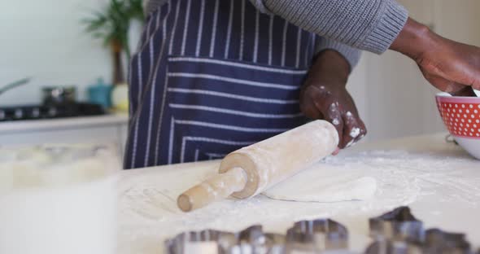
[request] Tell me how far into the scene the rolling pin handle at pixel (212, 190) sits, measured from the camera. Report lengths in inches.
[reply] 36.1 inches
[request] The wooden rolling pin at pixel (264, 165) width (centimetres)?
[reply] 6.2 centimetres
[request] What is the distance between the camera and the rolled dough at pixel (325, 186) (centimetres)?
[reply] 107.3 centimetres
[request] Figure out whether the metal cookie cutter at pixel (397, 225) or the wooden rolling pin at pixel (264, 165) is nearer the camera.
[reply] the metal cookie cutter
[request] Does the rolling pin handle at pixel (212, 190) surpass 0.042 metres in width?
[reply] no
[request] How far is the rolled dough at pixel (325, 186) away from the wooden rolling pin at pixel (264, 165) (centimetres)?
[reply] 11.1 centimetres
